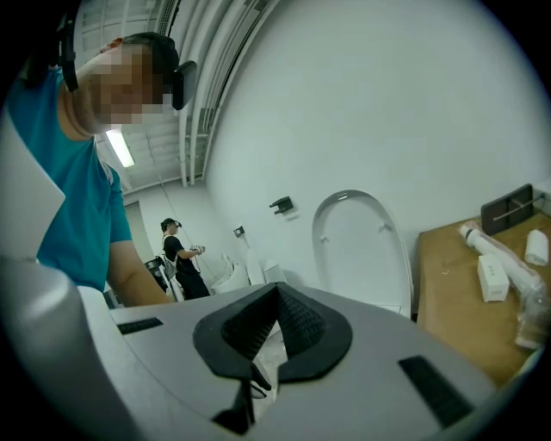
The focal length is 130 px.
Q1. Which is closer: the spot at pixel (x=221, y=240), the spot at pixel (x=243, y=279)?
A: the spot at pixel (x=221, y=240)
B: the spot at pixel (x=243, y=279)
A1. B: the spot at pixel (x=243, y=279)

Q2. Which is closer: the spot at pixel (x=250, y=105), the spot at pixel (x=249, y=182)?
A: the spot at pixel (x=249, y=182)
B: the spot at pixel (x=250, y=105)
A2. B: the spot at pixel (x=250, y=105)

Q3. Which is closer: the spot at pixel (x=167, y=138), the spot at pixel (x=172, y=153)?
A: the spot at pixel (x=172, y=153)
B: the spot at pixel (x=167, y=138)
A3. B: the spot at pixel (x=167, y=138)

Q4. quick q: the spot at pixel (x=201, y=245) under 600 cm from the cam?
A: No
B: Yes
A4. B: Yes

